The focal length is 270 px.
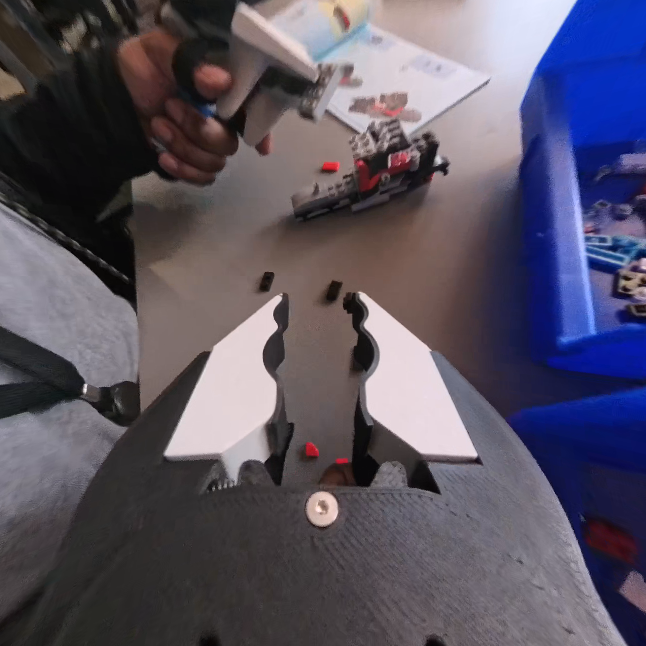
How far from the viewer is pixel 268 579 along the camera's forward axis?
0.138 feet

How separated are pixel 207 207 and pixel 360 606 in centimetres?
32.0

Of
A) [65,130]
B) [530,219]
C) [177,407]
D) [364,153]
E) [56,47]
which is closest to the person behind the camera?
[177,407]

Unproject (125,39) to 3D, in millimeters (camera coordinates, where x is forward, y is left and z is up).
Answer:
(200, 146, 209)

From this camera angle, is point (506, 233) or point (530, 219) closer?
point (530, 219)

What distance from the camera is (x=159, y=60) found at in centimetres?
19.3

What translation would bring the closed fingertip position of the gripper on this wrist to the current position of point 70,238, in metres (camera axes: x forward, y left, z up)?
(0.110, 0.244, 0.068)

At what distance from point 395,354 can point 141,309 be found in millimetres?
246

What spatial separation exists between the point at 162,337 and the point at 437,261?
0.758 ft

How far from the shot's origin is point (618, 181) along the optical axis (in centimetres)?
19.0

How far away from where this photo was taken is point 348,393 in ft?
0.588

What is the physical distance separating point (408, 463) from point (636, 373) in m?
0.151

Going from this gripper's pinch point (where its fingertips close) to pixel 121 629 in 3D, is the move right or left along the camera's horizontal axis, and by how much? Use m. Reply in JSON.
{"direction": "left", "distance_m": 0.026}

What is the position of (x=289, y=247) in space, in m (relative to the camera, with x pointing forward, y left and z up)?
(0.239, 0.029, 0.067)

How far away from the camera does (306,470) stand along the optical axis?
0.545 ft

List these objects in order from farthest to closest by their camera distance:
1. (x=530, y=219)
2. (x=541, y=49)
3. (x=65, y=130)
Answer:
(x=541, y=49)
(x=65, y=130)
(x=530, y=219)

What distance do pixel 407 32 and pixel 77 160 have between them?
389 millimetres

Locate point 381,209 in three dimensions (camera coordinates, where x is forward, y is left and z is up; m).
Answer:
(0.232, -0.050, 0.097)

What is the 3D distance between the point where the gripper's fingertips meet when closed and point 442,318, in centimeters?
8.9

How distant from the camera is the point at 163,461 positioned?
6.1cm

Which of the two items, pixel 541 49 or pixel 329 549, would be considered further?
pixel 541 49

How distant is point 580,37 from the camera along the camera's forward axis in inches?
6.47

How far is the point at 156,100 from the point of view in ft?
0.696

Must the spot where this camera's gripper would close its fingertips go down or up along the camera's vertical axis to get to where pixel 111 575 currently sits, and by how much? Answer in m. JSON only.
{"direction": "down", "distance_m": 0.054}

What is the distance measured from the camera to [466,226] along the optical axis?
207mm

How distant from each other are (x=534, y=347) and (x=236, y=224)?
0.835 feet

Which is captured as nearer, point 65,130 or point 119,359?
point 119,359
